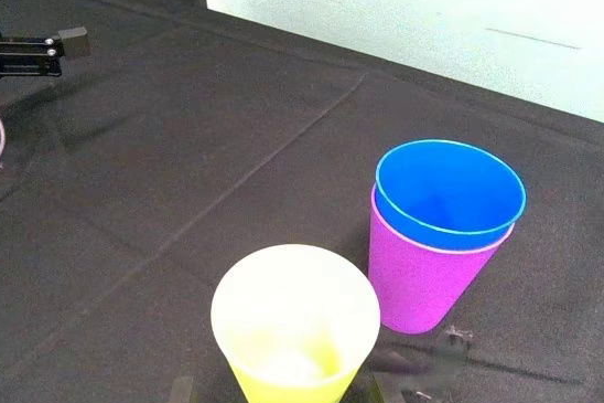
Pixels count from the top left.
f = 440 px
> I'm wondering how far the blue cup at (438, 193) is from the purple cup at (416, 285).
roughly 5.7 centimeters
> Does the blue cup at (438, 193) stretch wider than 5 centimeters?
yes
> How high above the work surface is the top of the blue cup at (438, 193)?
roughly 9.3 centimeters
